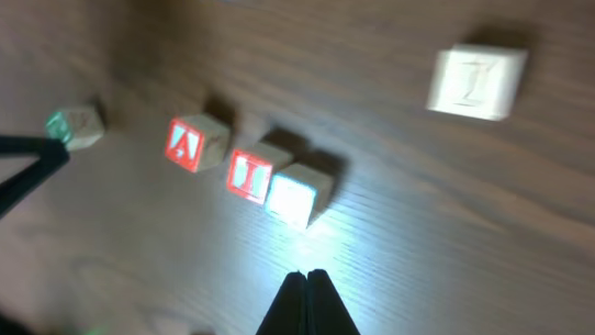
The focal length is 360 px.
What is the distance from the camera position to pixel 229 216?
0.283 metres

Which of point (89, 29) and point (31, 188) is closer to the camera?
point (31, 188)

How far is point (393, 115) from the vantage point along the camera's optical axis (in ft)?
0.695

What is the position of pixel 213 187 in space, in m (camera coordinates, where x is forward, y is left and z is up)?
(0.283, 0.066, -0.016)

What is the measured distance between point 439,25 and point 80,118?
11.61 inches

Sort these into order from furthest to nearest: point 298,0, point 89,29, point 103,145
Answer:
point 103,145, point 89,29, point 298,0

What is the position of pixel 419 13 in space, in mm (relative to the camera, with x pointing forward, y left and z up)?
(193, -67, 84)

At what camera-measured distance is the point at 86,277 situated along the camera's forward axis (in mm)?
390

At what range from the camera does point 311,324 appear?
0.222 ft

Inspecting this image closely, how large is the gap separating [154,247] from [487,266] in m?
0.275

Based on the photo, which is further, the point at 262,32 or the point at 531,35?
the point at 262,32

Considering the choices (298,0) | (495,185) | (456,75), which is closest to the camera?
(456,75)

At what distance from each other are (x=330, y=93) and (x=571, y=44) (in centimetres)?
12.5

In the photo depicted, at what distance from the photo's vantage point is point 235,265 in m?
0.293

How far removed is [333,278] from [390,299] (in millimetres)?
42

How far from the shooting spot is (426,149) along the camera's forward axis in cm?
20.8

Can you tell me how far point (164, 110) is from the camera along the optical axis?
0.286 metres

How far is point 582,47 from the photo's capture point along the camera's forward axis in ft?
0.547

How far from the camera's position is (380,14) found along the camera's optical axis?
202 mm

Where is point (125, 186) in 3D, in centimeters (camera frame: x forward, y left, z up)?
(32.7, 15.7, -1.7)

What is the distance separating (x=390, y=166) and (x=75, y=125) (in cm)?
26.5

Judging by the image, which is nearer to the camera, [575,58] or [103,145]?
[575,58]

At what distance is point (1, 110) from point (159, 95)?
0.751 ft
